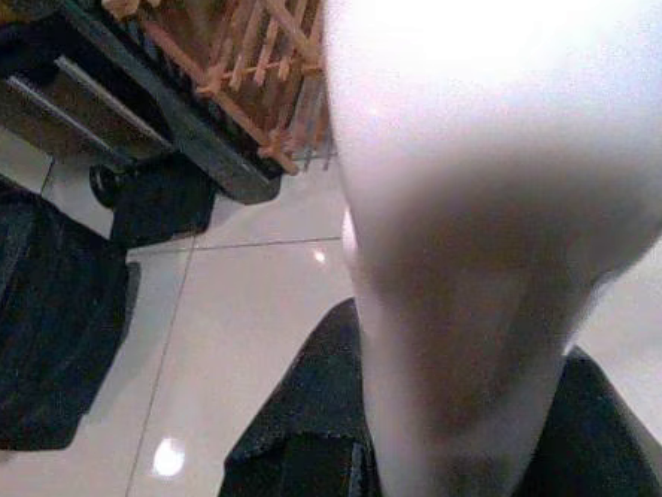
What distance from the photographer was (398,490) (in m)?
0.065

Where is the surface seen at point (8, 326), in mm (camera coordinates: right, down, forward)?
(-564, 138, 1097)

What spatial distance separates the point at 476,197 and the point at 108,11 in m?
0.933

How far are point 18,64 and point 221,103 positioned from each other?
34.2 cm

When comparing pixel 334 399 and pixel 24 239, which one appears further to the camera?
pixel 24 239

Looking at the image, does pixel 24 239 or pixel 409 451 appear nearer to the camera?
pixel 409 451

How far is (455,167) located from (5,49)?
113.8 cm

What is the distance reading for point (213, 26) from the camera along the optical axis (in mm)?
998

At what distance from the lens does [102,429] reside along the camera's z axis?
115.4 cm

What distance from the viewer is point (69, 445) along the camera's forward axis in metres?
1.182

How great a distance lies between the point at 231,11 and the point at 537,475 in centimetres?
106.4

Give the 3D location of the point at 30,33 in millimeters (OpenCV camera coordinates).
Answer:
(-426, -305, 913)

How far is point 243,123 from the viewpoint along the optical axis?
1.042 m

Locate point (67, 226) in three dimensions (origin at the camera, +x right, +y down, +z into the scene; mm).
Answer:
(-505, -41, 1212)

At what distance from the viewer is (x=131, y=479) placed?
106.9 centimetres

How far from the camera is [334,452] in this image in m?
0.059

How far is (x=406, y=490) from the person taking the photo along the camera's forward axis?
0.211ft

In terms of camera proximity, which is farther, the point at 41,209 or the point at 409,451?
the point at 41,209

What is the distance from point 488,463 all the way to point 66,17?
0.924 metres

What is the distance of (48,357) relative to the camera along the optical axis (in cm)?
112.6

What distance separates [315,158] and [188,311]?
37.3 centimetres
